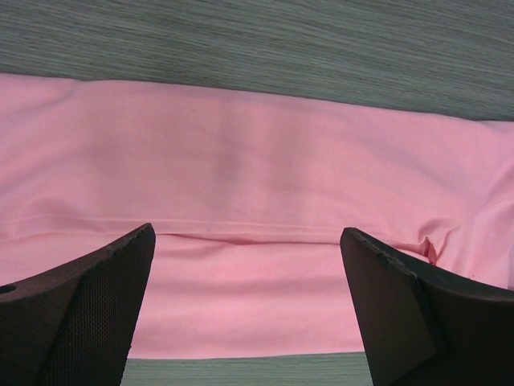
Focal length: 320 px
To be level with the salmon-pink cloth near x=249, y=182, the gripper must still advance 8 centimetres.
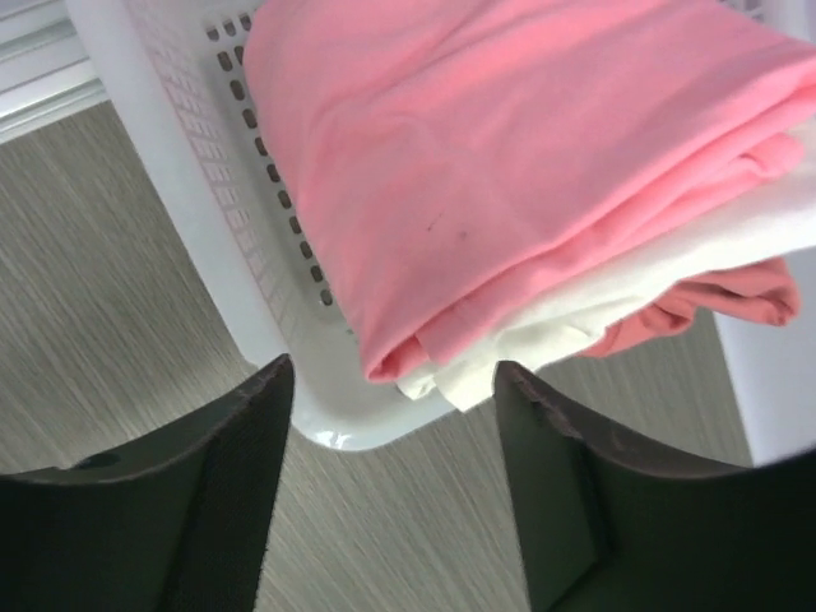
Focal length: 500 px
To be level with the pink cloth near x=760, y=293, the gripper must still advance 8 centimetres.
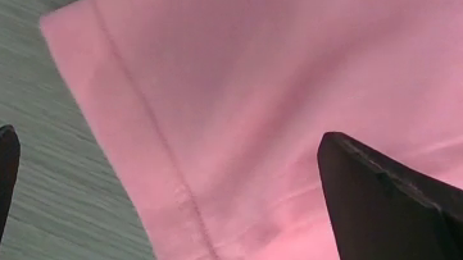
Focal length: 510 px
To be level with the salmon-pink cloth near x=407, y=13, the gripper must still advance 5 centimetres.
